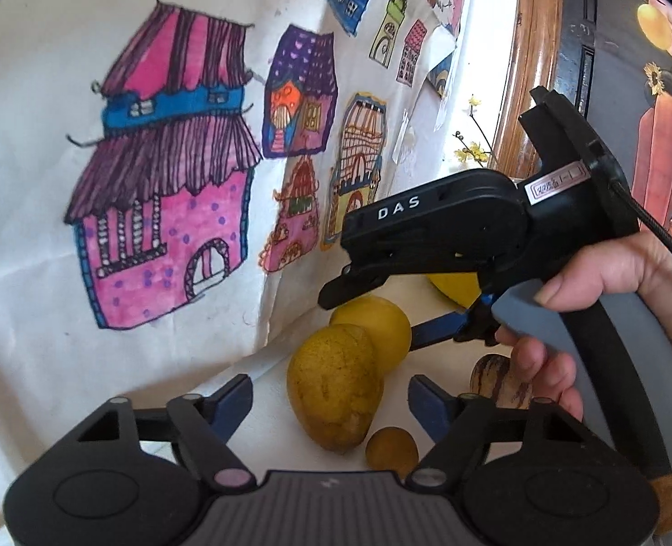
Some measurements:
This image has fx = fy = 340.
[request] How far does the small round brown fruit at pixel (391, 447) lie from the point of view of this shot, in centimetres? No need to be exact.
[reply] Roughly 15 cm.
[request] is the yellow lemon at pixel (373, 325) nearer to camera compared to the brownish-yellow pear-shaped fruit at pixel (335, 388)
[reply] No.
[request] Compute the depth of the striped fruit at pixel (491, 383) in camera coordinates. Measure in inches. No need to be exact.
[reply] Roughly 8 in.
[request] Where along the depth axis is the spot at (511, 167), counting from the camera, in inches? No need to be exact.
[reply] Roughly 17 in.
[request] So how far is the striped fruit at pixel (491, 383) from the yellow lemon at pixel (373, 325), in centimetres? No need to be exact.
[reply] Roughly 9 cm.
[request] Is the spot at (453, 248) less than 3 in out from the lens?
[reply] No.
